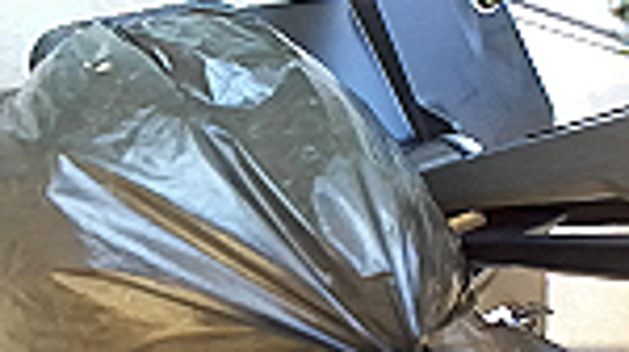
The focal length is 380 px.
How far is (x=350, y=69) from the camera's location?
0.523 metres

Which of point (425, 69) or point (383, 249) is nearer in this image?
point (383, 249)

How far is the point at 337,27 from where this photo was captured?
0.528 metres

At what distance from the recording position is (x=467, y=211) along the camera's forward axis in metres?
0.225

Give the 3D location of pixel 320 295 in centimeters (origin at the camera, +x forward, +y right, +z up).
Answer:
(11.9, 0.2, -3.8)

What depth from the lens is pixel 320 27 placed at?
0.520m

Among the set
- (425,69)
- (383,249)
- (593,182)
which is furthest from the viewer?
(425,69)

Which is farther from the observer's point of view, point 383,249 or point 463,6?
point 463,6

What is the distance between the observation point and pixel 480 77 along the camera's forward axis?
0.562m

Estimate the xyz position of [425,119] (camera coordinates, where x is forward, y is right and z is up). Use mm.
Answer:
(525, 153, 78)

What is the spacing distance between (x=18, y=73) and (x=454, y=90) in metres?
0.650

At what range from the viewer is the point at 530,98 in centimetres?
58.5

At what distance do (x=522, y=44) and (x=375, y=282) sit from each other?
1.989 feet

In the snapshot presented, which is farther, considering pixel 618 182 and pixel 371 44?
pixel 371 44

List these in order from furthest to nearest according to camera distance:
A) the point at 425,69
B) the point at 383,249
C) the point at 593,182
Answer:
the point at 425,69 → the point at 593,182 → the point at 383,249

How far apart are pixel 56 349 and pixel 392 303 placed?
0.421 feet

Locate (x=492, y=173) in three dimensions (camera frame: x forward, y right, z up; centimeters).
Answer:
(20.8, 9.8, 0.1)

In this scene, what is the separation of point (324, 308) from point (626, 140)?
14.1 cm

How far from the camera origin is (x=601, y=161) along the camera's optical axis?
16.5cm

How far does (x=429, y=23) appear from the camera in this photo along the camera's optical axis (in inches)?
21.36

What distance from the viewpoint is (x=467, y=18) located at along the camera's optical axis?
56.2cm

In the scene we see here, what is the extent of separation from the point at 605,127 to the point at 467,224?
0.281ft

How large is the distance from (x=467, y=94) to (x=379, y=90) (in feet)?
0.437
